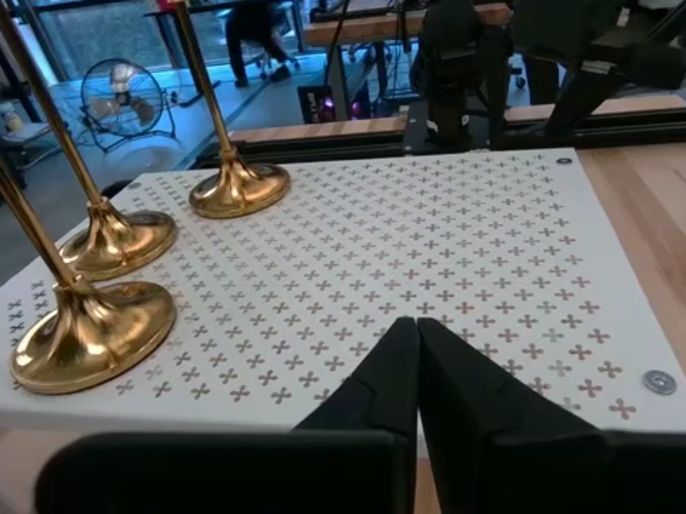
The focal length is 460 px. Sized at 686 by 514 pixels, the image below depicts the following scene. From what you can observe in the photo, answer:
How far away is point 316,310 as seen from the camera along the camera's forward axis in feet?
0.71

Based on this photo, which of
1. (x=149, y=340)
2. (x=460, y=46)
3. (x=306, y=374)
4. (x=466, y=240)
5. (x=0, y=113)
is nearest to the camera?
(x=306, y=374)

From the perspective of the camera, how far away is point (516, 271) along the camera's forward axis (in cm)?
21.2

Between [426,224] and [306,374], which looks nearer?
[306,374]

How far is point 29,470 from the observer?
13.68 inches

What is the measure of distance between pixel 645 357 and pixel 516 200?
0.13m

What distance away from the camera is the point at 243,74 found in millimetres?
4173

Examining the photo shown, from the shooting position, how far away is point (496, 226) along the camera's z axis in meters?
0.25

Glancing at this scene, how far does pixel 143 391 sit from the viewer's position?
191 mm

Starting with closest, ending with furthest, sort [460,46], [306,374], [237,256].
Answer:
[306,374]
[237,256]
[460,46]

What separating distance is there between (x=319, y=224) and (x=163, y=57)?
478.2 cm

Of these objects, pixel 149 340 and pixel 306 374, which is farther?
pixel 149 340

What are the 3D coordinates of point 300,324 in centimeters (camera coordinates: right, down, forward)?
(-1.9, 3.0, 20.9)

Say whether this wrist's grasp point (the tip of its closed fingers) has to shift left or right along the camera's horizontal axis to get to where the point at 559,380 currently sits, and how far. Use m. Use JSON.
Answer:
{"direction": "right", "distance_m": 0.058}

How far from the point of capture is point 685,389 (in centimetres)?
14.4

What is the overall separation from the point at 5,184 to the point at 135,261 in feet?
0.32

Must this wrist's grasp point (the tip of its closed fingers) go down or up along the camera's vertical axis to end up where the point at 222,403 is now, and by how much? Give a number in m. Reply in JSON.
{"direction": "down", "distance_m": 0.035}

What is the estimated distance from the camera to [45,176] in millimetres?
3537

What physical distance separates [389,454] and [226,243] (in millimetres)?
260

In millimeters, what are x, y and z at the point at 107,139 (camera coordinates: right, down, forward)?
(-1892, -952, 3873)

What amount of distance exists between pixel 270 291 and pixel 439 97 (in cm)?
45.4

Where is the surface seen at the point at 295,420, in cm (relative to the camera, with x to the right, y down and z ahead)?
(-1.7, 5.8, 16.6)

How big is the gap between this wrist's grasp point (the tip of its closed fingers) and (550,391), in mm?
75

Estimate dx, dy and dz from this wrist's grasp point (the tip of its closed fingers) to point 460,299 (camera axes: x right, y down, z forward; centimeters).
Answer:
(3.5, -0.1, 9.5)

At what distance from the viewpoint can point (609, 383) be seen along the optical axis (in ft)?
0.50

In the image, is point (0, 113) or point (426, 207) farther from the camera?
point (0, 113)

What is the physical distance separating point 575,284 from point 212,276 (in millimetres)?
182
